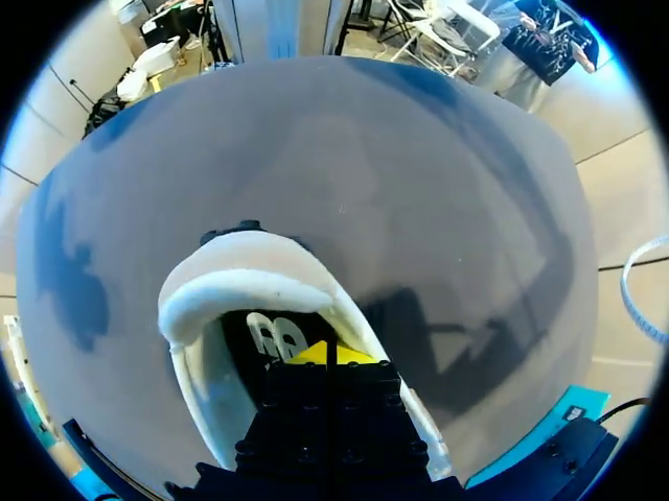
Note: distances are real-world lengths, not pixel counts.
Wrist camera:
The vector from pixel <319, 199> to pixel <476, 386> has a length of 9.9 in.
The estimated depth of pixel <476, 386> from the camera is 6.8 in.
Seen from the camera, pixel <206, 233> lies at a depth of 6.2 in.
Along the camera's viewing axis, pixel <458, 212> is 7.5 in out.
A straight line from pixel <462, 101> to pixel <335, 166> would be 9.5 in long.
